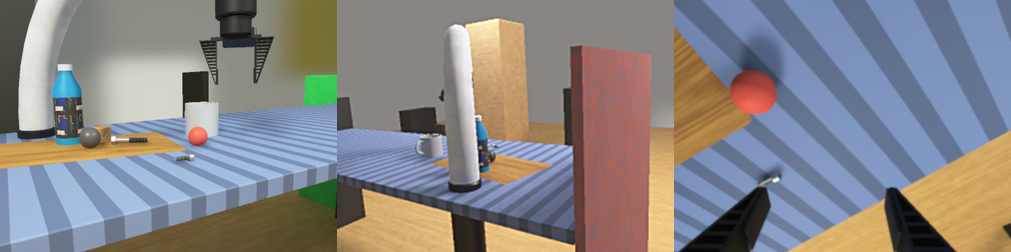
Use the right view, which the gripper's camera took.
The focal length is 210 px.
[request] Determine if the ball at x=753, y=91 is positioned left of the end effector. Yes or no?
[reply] yes
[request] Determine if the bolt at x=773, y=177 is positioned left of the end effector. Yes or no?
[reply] yes
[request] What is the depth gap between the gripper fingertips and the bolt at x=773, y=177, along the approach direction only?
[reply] Approx. 11.5 cm.
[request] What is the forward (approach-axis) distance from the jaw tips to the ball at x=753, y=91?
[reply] Around 8.5 cm to go.
